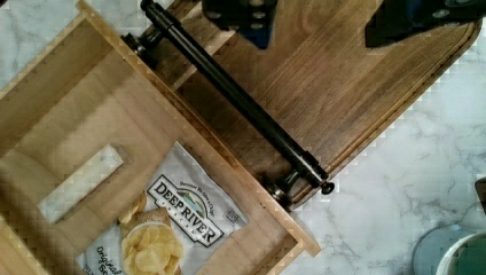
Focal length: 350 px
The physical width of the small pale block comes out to thirty millimetres.
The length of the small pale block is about one hundred sixteen millimetres.
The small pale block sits four hundred eighteen millimetres from the camera.
